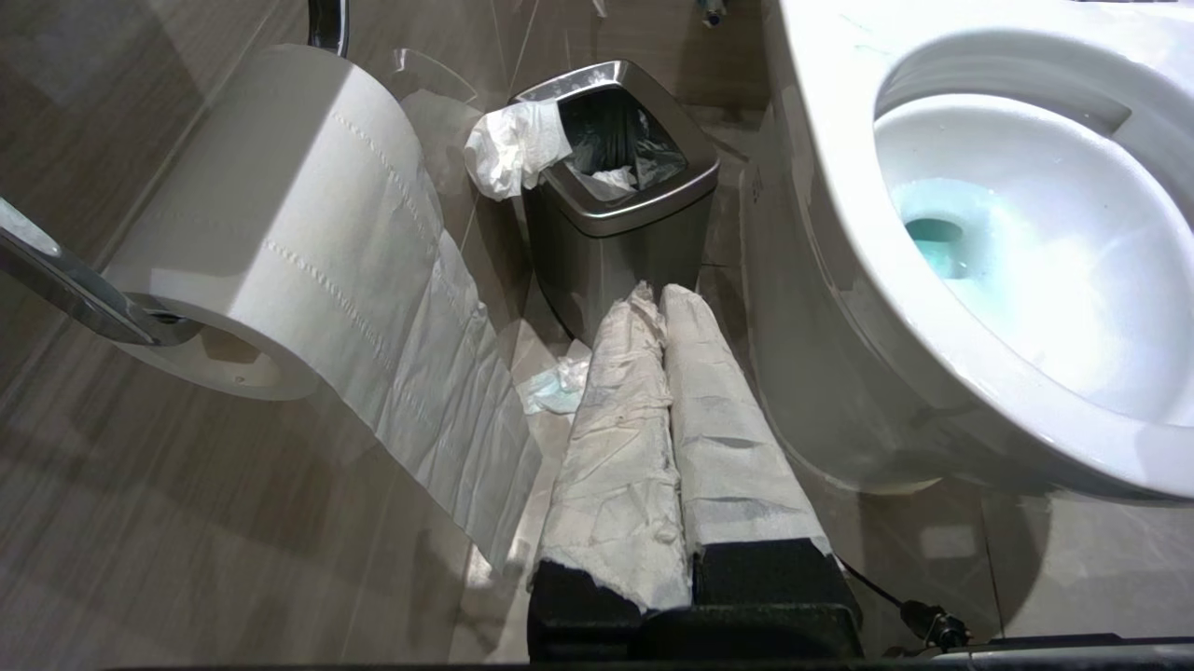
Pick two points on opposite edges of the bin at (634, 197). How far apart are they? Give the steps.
Physical span ≈ 22.0 cm
Edges: (525, 213), (714, 187)
Span in pixels = √((714 − 525)² + (213 − 187)²) = 191 px
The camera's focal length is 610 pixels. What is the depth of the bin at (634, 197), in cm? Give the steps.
Depth = focal length × physical span / span in pixels = 610 × 22.0 / 191 = 70.3 cm
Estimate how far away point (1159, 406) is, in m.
0.433
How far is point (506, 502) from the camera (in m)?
0.435
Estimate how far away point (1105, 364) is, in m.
0.490
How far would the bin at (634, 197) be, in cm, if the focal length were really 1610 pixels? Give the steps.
Depth = focal length × physical span / span in pixels = 1610 × 22.0 / 191 = 185.4 cm
